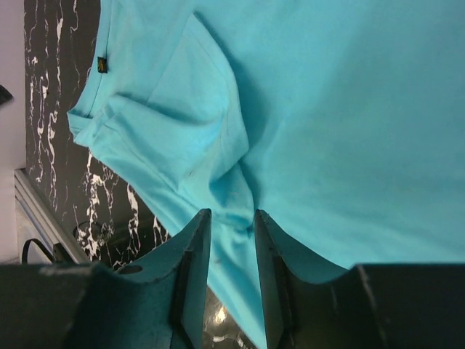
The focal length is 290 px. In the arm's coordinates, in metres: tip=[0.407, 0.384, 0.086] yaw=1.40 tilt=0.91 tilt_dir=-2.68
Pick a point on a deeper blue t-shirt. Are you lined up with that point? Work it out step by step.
Deeper blue t-shirt: at (314, 113)
Where the gripper would land if it went straight down: (287, 192)
Offset right in the image ~ 0.018 m
Offset up in the image ~ 0.053 m
Image right, in the arm's axes = (cos(yaw), sin(yaw)) = (cos(1.40), sin(1.40)) = (0.170, 0.985)
Image up, in the arm's axes = (-sin(yaw), cos(yaw)) = (-0.985, 0.170)
Move = offset right * image right + offset up * image up = 0.018 * (0.170, 0.985) + 0.053 * (-0.985, 0.170) = (-0.049, 0.027) m
New position = tip + move = (0.407, 0.384) + (-0.049, 0.027) = (0.358, 0.411) m
Distance to move = sqrt((-0.049)**2 + 0.027**2) = 0.056 m
Lined up (within 0.02 m)? 0.056 >= 0.02, so no
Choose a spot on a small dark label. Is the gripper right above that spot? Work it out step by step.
Small dark label: at (102, 68)
Where the gripper would land if it went straight down: (287, 192)
Offset right in the image ~ -0.210 m
Offset up in the image ~ 0.108 m
Image right, in the arm's axes = (cos(yaw), sin(yaw)) = (cos(1.40), sin(1.40)) = (0.170, 0.985)
Image up, in the arm's axes = (-sin(yaw), cos(yaw)) = (-0.985, 0.170)
Move = offset right * image right + offset up * image up = -0.210 * (0.170, 0.985) + 0.108 * (-0.985, 0.170) = (-0.142, -0.188) m
New position = tip + move = (0.407, 0.384) + (-0.142, -0.188) = (0.265, 0.196) m
Distance to move = sqrt((-0.142)**2 + (-0.188)**2) = 0.236 m
Lined up (within 0.02 m)? 0.236 >= 0.02, so no
